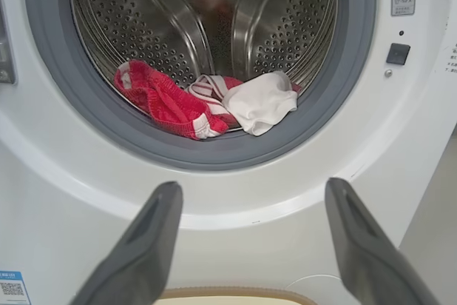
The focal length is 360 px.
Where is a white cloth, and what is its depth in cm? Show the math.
Pixel: (259, 101)
Opposite edges: (236, 119), (288, 79)
Apparent span = √((288 − 236)² + (119 − 79)²) = 66 px
Real span ≈ 9.0 cm
Depth = focal length × real span ÷ apparent span = 360 × 9.0 ÷ 66 = 49.1 cm
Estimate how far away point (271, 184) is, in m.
0.470
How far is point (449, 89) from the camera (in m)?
0.408
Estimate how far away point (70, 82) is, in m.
0.371
